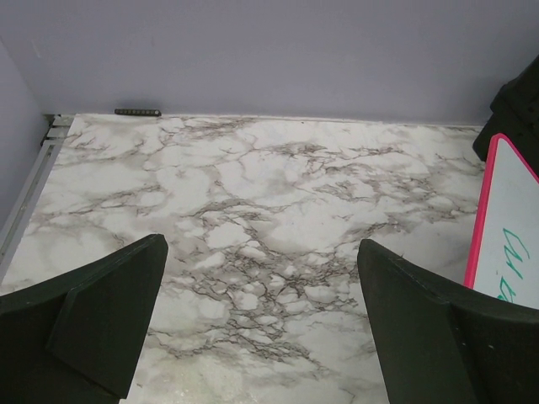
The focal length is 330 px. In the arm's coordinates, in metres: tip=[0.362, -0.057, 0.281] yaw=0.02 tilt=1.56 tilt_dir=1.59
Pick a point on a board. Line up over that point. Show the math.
Board: pixel (502, 269)
Going straight down, the gripper lands at: (239, 377)
Error right in the picture ≈ 0.228 m
Error up in the picture ≈ 0.060 m
Picture right, in the arm's axes = (cos(yaw), sin(yaw)) = (cos(0.02), sin(0.02)) = (1.000, 0.020)
Picture up, in the arm's axes = (-sin(yaw), cos(yaw)) = (-0.020, 1.000)
Move = error right · picture right + error up · picture up = 0.228 · (1.000, 0.020) + 0.060 · (-0.020, 1.000) = (0.227, 0.065) m
New position = tip + move = (0.362, -0.057) + (0.227, 0.065) = (0.589, 0.008) m
Distance to move = √(0.227² + 0.065²) = 0.236 m
Lined up before the move (within 0.02 m)? 0.236 ≥ 0.02, so no
